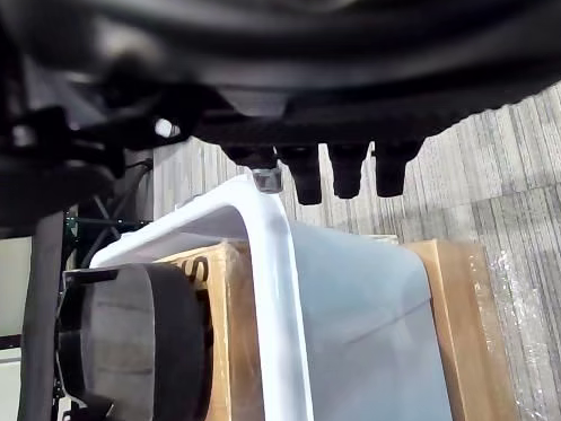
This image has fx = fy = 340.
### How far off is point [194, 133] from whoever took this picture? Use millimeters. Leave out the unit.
77

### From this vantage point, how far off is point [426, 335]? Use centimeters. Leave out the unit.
45.2

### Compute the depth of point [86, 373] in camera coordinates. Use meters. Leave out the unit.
0.354

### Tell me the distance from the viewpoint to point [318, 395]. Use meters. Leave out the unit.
0.249

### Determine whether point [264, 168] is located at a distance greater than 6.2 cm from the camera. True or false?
true

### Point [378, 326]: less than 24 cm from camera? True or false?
false

